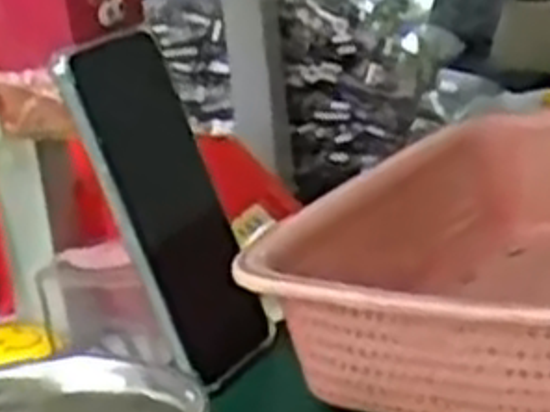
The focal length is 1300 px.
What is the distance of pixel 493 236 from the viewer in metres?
0.730

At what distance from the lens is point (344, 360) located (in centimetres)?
54.6

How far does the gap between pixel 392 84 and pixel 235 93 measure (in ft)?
0.378

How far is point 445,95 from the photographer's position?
1.111 m

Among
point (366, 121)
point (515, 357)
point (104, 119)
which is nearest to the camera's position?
point (515, 357)

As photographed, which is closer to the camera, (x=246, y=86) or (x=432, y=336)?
(x=432, y=336)

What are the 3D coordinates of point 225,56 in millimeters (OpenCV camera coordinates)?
(-34, -105, 944)

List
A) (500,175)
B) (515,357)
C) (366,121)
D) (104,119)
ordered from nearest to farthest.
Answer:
(515,357) → (104,119) → (500,175) → (366,121)

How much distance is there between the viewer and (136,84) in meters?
0.626

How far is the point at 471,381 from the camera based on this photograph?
51.3cm

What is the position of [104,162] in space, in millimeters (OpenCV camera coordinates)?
(-75, -19, 596)

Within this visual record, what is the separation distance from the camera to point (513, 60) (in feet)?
4.372

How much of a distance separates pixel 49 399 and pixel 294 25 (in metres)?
0.497

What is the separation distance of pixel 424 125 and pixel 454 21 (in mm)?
478

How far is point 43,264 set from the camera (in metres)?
0.672

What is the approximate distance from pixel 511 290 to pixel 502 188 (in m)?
0.062

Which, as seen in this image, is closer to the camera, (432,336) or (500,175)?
(432,336)

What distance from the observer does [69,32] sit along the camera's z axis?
1.991ft

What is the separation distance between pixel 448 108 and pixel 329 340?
57.9cm

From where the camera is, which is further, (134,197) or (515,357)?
(134,197)

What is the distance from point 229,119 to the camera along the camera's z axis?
970mm

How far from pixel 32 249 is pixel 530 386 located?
0.935ft

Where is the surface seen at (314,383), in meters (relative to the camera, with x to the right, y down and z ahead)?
(0.017, 0.077, 0.566)
